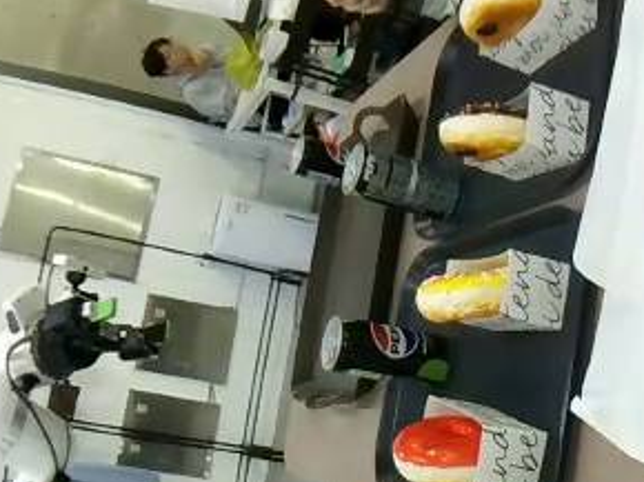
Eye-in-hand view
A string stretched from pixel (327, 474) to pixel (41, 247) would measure 3.51 m.
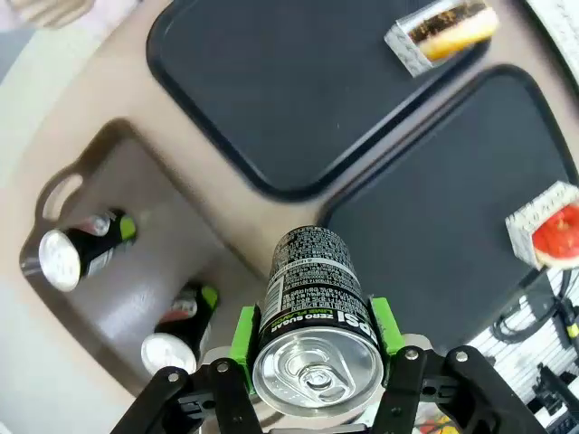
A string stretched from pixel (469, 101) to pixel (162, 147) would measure 0.34 m.
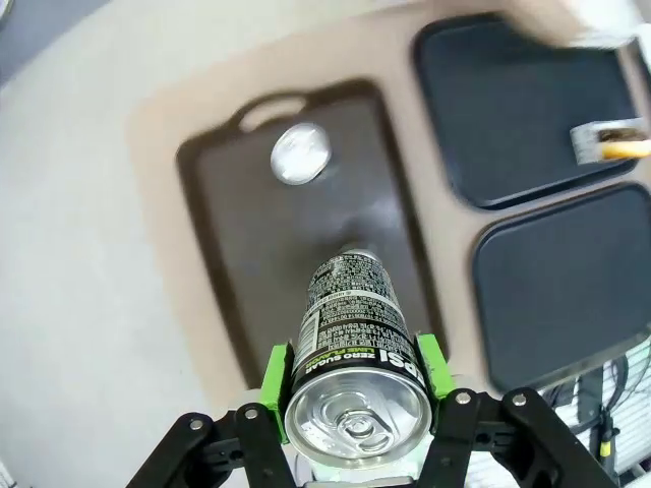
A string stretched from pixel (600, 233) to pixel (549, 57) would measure 0.26 m.
